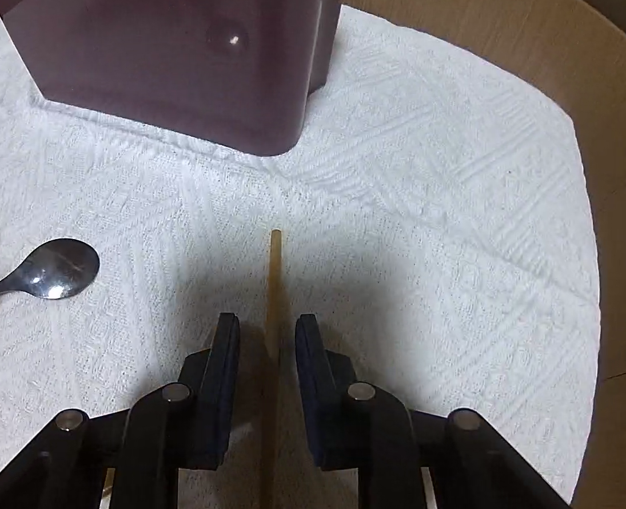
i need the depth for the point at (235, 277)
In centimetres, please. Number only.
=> 11.8
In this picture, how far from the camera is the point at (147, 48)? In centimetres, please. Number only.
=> 11.0
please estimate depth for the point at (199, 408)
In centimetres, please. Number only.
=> 7.2
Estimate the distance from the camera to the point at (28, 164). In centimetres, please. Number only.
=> 12.7
